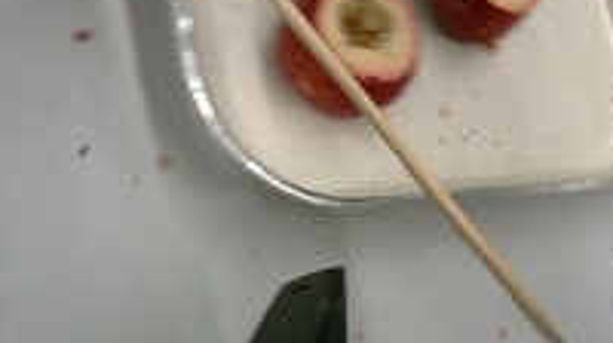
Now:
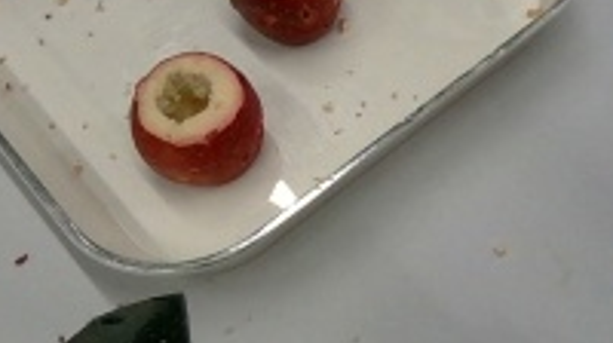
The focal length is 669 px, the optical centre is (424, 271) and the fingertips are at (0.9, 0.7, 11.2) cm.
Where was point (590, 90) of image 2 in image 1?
out of view
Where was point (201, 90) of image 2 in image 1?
[372, 23]
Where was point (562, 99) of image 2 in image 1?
[607, 240]
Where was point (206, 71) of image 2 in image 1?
[396, 16]
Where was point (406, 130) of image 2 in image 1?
[511, 194]
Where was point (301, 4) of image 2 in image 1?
[492, 17]
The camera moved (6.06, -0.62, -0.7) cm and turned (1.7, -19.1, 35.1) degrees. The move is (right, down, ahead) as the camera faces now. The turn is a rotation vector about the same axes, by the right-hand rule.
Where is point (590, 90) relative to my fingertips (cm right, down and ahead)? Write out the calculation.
Same point in image 1: out of view, so can't triangulate
Depth by eye ~ 18.0 cm
Right of the camera = (x - centre x) * depth / focal length = (590 - 424) * 18.0 / 669 = 4.5 cm
Down from the camera = (y - centre y) * depth / focal length = (90 - 271) * 18.0 / 669 = -4.9 cm
Offset = (right, down, depth) - fingertips = (4.5, -4.9, 18.0) - (0.9, 0.7, 11.2) = (3.6, -5.6, 6.8) cm
Would closing now pinch that exact spot? no
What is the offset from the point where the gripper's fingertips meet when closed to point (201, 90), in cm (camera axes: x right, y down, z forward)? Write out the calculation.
Same point in image 1: (372, 23)
Lens distortion: small
Corrected for the turn = (372, 23) rotated by (-1.7, 19.1, -35.1) degrees = (456, 54)
Disparity in x = 456 - 201 = 255 px
Pixels from centre = 456 - 424 = 32 px
Depth = (focal length * move right - pixels from centre * move ahead) / disparity = (669 * 6.06 - 32 * (-0.7)) / 255 = (4054.14 - (-22.4)) / 255 = 4076.54 / 255 = 16.0 cm
Right of the camera = (x - centre x) * depth / focal length = (201 - 424) * 16.0 / 669 = -5.3 cm
Down from the camera = (y - centre y) * depth / focal length = (90 - 271) * 16.0 / 669 = -4.3 cm
Offset = (right, down, depth) - fingertips = (-5.3, -4.3, 16.0) - (0.9, 0.7, 11.2) = (-6.2, -5.0, 4.8) cm
Would closing now pinch that exact spot? no
